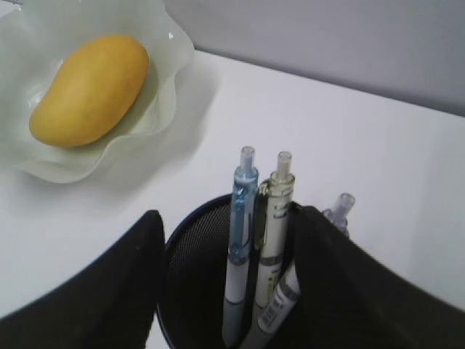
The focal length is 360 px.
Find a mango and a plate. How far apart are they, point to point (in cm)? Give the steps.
Mango: at (89, 90), depth ≈ 27.8 cm
Plate: at (171, 69), depth ≈ 30.6 cm
Offset in the image plane ≈ 6.3 cm
Depth offset = 30.6 − 27.8 = 2.8 cm
Straight-line distance = √(offset in the image plane² + depth offset²) = √(6.3² + 2.8²) = 6.9 cm
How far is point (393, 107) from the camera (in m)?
0.290
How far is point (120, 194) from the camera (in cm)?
27.8
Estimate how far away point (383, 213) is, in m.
0.250
